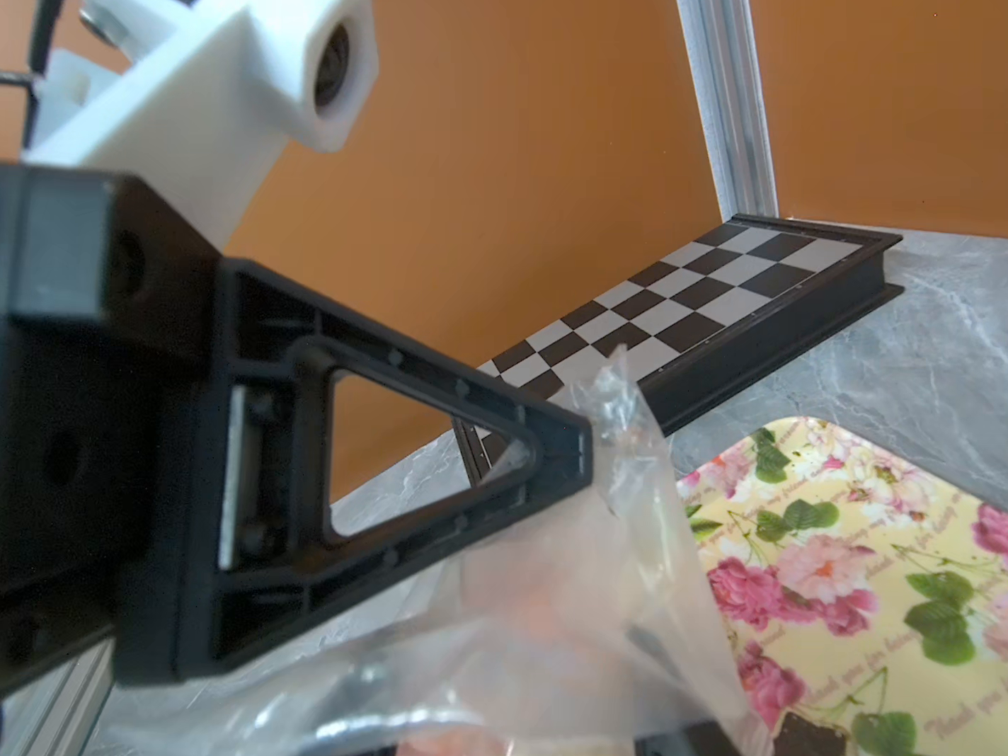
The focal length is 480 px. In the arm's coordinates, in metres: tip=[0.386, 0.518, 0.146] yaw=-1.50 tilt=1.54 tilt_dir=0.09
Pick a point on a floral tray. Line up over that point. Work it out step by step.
Floral tray: at (965, 672)
Spot straight below the gripper: below the image
Offset right in the image ~ 0.113 m
Offset up in the image ~ 0.039 m
Image right, in the arm's axes = (cos(yaw), sin(yaw)) = (cos(-1.50), sin(-1.50)) = (0.071, -0.997)
Image up, in the arm's axes = (-sin(yaw), cos(yaw)) = (0.997, 0.071)
Move = offset right * image right + offset up * image up = 0.113 * (0.071, -0.997) + 0.039 * (0.997, 0.071) = (0.047, -0.110) m
New position = tip + move = (0.386, 0.518) + (0.047, -0.110) = (0.433, 0.408) m
Length of the move = sqrt(0.047**2 + (-0.110)**2) = 0.120 m
Lined up to begin with (within 0.02 m)? 0.120 >= 0.02, so no
